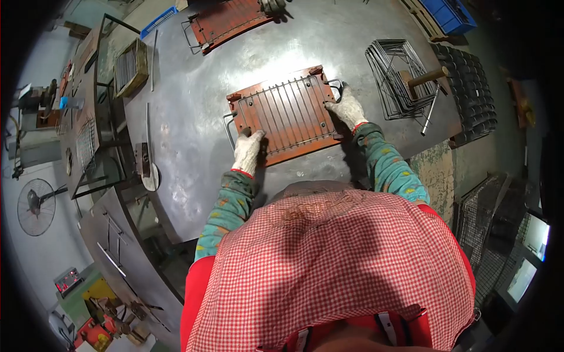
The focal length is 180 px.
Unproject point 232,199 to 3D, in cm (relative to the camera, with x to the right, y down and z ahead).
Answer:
(-9.5, 4.2, 36.7)

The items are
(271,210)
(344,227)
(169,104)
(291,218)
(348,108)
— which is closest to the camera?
(344,227)

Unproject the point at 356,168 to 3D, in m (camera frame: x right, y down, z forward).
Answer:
(0.238, -0.033, 0.510)

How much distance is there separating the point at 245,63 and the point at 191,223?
60.2cm

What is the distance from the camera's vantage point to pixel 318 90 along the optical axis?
1.585 feet

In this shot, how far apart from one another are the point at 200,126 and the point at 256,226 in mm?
439

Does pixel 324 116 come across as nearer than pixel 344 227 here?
No

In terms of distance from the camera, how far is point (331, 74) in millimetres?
479

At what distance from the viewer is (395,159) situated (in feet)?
1.05

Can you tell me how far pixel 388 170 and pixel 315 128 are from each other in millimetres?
259

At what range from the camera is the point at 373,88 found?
472 mm

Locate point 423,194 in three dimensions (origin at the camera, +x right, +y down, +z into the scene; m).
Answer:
(0.268, 0.029, 0.254)

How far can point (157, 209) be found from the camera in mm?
627

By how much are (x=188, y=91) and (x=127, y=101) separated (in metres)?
0.40

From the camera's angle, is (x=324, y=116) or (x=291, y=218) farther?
(x=324, y=116)

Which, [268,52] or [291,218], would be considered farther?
[268,52]

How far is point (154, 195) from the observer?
614 millimetres

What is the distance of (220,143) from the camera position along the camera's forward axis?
54.0 centimetres

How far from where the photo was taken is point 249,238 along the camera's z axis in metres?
0.23

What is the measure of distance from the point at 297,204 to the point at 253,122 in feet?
1.08

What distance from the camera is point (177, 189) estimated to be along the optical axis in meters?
0.59

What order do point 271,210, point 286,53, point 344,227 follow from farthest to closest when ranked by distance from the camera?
point 286,53 > point 271,210 > point 344,227

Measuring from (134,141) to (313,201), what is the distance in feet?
2.52
